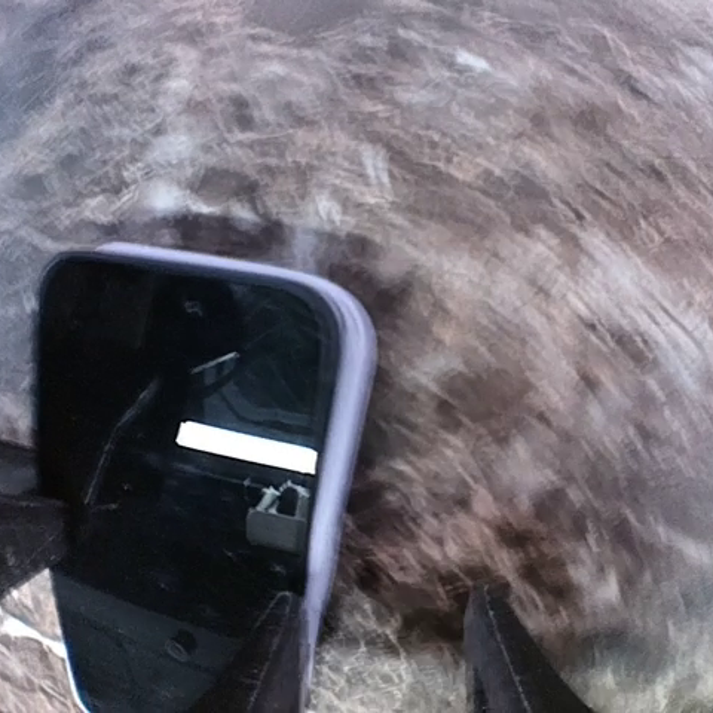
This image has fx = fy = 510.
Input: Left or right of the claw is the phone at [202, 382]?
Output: left
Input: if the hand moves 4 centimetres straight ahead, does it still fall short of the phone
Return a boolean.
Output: False
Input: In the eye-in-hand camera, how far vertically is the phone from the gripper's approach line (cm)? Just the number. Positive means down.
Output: -4.4
